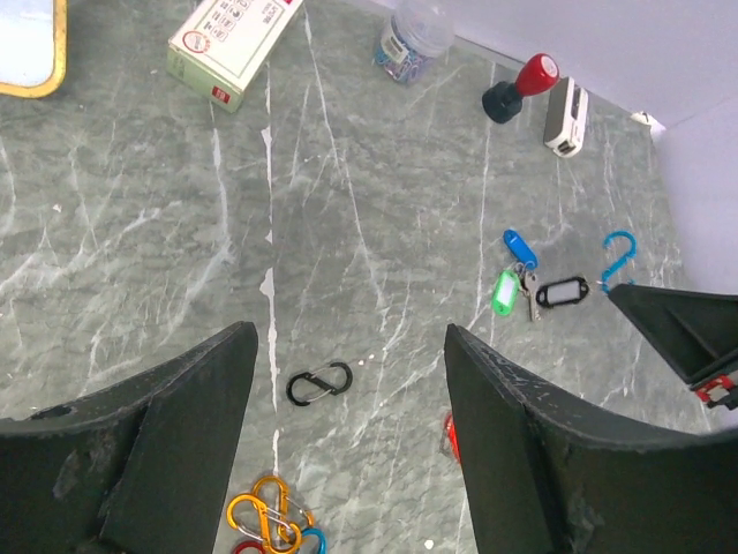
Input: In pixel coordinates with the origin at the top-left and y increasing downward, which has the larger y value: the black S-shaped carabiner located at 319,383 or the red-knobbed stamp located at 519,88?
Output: the black S-shaped carabiner
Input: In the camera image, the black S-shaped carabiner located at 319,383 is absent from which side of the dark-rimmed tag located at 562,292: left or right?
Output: right
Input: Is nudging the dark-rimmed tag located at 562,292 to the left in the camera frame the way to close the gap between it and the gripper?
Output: yes
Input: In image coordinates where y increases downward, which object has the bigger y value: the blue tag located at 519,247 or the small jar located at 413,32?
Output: the blue tag
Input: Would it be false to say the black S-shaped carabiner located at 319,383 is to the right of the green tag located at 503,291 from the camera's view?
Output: yes
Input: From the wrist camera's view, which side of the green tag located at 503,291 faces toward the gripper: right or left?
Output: left
